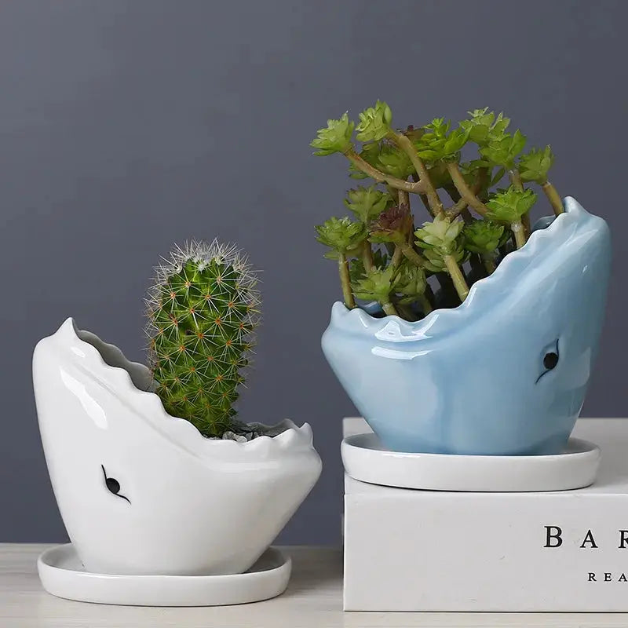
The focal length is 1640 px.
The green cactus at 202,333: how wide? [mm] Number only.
42
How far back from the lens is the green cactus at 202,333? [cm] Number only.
65.5
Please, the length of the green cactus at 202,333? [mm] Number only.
75
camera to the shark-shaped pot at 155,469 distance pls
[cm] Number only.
63.8
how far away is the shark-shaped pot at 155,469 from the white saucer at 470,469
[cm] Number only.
12.4
